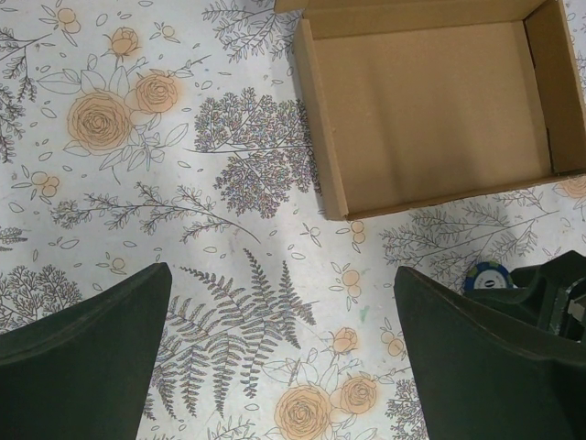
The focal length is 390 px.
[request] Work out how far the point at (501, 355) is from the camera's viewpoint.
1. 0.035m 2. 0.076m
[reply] 2
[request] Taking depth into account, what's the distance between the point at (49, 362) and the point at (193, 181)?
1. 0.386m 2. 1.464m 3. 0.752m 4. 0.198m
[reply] 4
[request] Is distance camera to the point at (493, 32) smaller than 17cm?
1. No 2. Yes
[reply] 1
